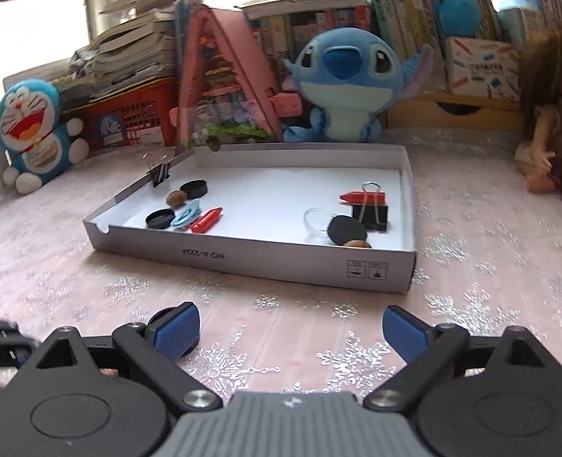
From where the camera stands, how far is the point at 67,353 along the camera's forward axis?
7.4 centimetres

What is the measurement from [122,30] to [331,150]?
1.558 feet

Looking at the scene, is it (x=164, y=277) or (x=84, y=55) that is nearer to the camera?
(x=164, y=277)

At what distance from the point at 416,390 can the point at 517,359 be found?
0.04 m

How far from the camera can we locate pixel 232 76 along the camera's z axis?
42.2cm

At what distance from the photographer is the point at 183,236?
0.765 feet

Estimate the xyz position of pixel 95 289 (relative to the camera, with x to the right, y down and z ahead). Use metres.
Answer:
(-0.161, 0.053, 0.240)

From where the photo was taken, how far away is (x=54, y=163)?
0.56 meters

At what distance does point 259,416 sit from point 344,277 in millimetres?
163

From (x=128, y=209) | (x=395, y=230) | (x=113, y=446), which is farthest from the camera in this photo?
(x=128, y=209)

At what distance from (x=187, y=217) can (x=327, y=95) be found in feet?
0.77

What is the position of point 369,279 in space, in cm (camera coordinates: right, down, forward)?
(5.8, 3.4, 20.3)

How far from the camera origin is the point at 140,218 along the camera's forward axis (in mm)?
335

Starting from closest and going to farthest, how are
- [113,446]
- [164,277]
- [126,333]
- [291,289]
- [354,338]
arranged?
[113,446] → [126,333] → [354,338] → [291,289] → [164,277]

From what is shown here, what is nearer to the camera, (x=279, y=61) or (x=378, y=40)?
(x=378, y=40)

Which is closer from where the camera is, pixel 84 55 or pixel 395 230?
pixel 395 230

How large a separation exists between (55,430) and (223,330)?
0.16 metres

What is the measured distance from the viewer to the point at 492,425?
0.04 meters

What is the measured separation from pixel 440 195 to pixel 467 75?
24.8cm

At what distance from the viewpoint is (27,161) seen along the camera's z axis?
524 mm

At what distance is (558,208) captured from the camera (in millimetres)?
263

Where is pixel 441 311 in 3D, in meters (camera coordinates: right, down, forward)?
(0.104, 0.054, 0.184)

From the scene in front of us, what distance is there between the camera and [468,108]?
41.2cm
